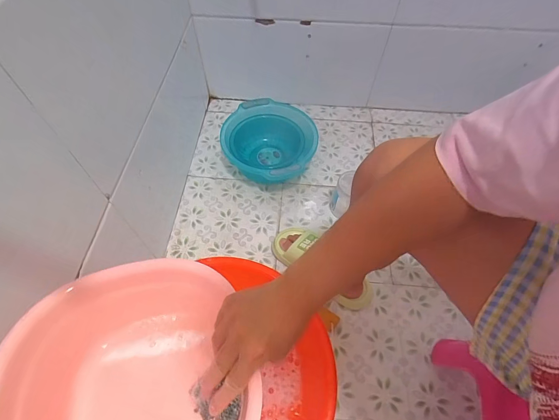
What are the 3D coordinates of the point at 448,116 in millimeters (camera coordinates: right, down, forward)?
(618, -341, 1132)

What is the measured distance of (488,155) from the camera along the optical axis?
0.800 feet

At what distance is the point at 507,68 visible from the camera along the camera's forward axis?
1.032 metres

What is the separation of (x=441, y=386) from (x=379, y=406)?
147 mm

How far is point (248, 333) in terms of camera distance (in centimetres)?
26.5

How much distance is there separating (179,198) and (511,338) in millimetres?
867

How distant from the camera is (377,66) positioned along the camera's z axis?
1078 millimetres

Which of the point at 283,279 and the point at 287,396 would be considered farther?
the point at 287,396

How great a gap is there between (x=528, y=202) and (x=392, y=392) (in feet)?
1.886

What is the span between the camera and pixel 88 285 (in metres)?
0.330

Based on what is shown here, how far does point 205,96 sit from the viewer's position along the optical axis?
3.766 ft

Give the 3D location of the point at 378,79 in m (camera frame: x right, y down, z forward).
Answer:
(0.366, -0.485, 1.143)

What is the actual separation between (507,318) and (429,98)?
3.582 feet

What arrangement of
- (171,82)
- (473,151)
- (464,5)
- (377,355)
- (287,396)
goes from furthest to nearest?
(171,82) > (464,5) > (377,355) > (287,396) > (473,151)

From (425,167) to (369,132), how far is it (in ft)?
2.828

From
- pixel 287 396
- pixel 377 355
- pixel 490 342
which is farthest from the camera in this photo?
pixel 377 355

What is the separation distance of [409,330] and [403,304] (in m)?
0.061

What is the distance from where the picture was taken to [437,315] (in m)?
0.748

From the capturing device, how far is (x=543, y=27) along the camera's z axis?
973mm

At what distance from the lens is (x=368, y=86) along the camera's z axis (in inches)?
46.54

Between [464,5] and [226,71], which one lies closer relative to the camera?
[464,5]

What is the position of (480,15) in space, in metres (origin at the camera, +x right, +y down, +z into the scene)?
(0.596, -0.580, 0.928)

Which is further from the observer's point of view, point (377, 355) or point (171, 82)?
point (171, 82)
